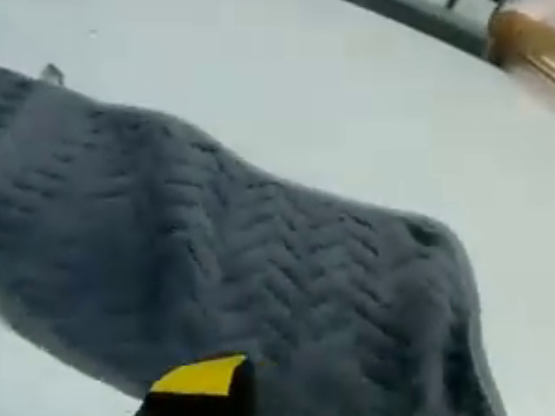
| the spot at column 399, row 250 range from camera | 246 millimetres. |
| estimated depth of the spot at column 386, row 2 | 2170 millimetres. |
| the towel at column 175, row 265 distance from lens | 194 millimetres. |
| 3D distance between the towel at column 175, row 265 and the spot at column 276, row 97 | 242 millimetres. |
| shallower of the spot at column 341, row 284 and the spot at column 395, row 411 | The spot at column 395, row 411. |
